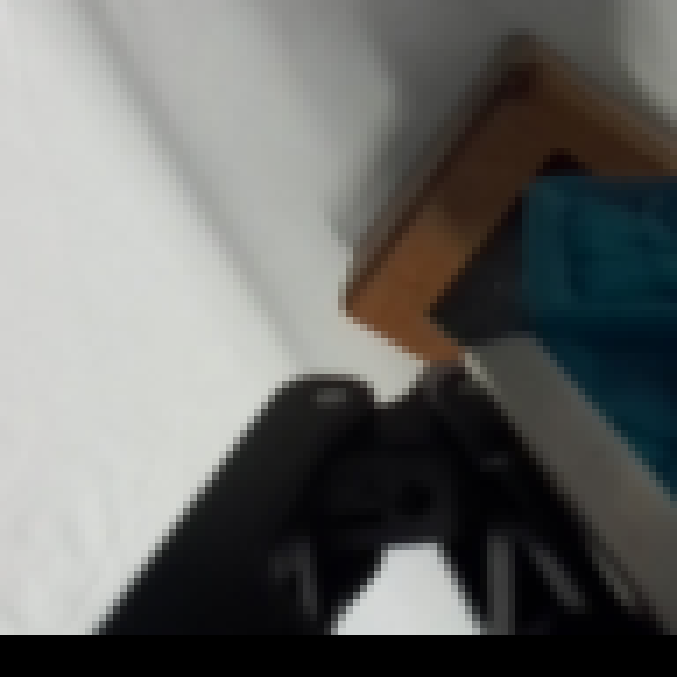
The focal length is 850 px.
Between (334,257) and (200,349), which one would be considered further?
(200,349)

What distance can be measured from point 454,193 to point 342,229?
5.7cm

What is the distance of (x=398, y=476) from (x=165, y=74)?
6.97 inches

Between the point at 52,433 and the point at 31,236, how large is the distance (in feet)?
0.239

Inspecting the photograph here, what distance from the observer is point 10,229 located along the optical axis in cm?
28.1

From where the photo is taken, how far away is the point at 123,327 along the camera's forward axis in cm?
29.4

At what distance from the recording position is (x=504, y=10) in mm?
224

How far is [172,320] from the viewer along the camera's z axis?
0.290m

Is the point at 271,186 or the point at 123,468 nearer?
the point at 271,186

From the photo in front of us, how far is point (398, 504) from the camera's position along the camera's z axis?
0.110 metres

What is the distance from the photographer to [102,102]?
256mm

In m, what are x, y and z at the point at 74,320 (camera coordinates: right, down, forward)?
(-0.082, -0.007, 0.295)

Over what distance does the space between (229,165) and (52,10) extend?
63 mm

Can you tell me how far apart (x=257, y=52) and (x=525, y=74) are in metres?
0.082

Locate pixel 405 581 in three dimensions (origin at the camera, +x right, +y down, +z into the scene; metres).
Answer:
(0.027, 0.089, 0.334)

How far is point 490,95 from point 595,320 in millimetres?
106

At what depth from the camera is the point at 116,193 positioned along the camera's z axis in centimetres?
27.0

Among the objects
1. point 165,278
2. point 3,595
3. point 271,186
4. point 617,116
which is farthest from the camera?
point 3,595

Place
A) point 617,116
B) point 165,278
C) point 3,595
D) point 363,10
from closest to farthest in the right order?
1. point 617,116
2. point 363,10
3. point 165,278
4. point 3,595

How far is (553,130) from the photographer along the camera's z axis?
7.98 inches

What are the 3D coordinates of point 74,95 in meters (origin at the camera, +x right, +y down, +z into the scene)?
(-0.075, -0.071, 0.256)

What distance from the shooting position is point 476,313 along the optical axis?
0.231 meters

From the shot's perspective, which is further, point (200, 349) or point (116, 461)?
point (116, 461)
